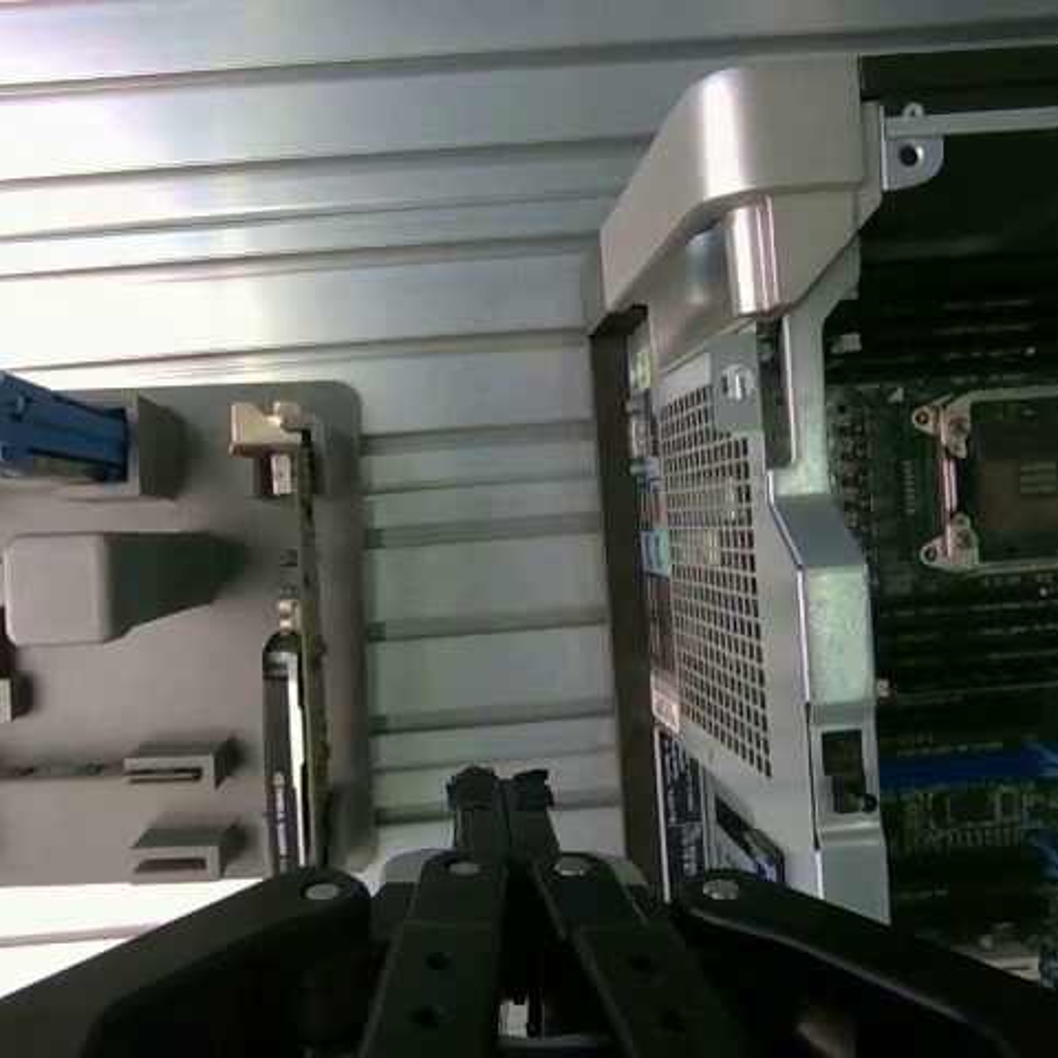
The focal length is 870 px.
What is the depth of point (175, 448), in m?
0.358
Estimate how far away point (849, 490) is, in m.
0.353
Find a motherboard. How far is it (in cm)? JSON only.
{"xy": [992, 384], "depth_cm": 35.2}
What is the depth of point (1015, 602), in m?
0.353
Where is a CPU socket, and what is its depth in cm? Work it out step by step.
Location: (1041, 490)
Opposite edges: (1028, 389), (1040, 569)
Apparent size = √((1040 - 1028)² + (569 - 389)²) = 180 px
True size ≈ 7.4 cm
Distance from the camera = focal length × true size / apparent size = 870 × 7.4 / 180 = 35.8 cm
